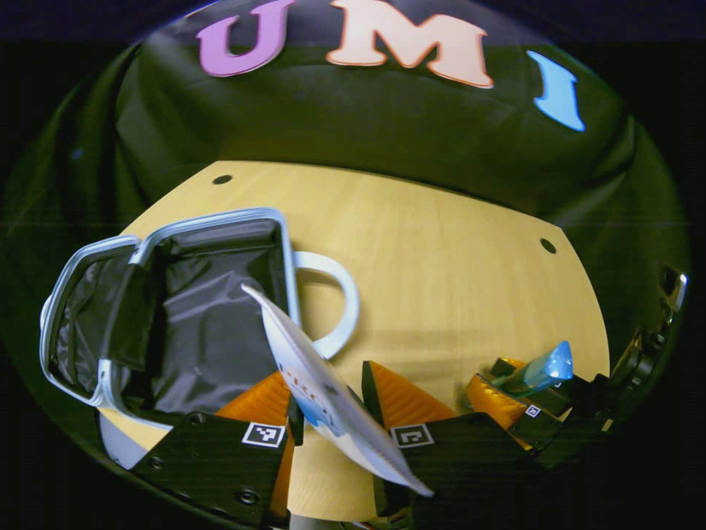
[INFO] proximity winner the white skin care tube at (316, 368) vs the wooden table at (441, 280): The white skin care tube.
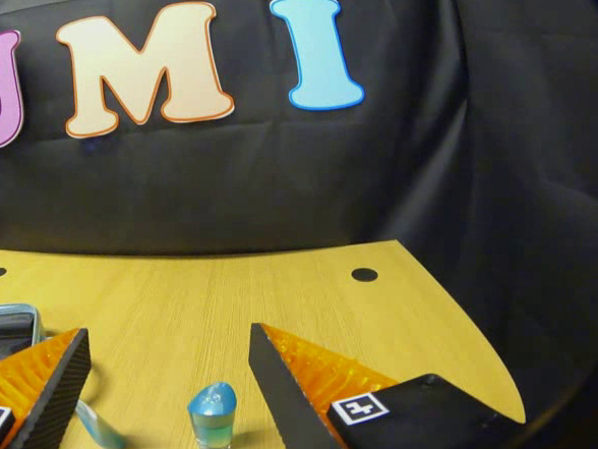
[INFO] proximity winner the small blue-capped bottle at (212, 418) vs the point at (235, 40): The small blue-capped bottle at (212, 418).
